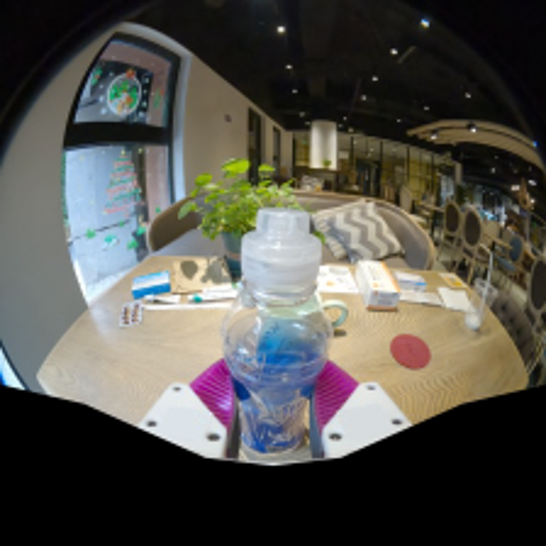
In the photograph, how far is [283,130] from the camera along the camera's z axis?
5184mm

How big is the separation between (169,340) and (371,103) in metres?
5.32

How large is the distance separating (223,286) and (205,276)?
6.0cm

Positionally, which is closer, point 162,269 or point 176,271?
point 176,271

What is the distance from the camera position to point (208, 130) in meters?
1.87

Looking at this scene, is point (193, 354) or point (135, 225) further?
point (135, 225)

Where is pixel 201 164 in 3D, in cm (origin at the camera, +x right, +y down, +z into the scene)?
(-74.6, -109.2, 188.1)

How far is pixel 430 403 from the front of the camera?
203mm

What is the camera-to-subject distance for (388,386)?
0.833 feet

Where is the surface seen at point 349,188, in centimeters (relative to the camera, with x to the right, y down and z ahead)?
(186.7, -205.3, 476.5)

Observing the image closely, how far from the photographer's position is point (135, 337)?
0.33m

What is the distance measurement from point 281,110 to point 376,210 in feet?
14.64

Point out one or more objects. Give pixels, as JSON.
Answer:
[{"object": "capped water bottle", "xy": [279, 330]}]

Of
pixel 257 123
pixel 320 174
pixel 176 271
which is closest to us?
pixel 176 271

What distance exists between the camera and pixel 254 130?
3601 mm

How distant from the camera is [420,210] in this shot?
4284 mm

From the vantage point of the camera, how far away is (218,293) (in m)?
0.48

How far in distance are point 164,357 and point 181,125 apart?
6.294 ft
